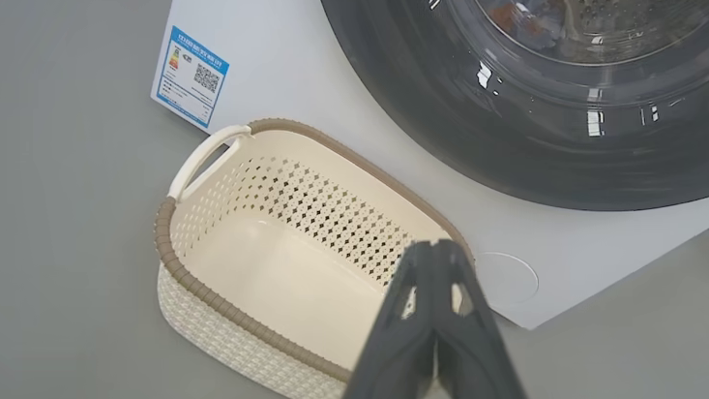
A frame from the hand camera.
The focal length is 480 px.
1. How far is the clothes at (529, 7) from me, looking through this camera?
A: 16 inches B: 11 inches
A
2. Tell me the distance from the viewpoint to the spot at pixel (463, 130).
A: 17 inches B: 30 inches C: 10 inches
A
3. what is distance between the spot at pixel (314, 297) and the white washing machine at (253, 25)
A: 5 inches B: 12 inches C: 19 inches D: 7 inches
B
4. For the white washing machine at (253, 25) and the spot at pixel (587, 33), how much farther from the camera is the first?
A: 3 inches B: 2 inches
A
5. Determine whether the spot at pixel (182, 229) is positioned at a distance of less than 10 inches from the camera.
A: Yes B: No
B
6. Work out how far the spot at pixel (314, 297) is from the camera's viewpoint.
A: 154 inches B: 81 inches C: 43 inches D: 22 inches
D
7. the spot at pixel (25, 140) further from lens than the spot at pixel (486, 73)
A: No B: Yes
B
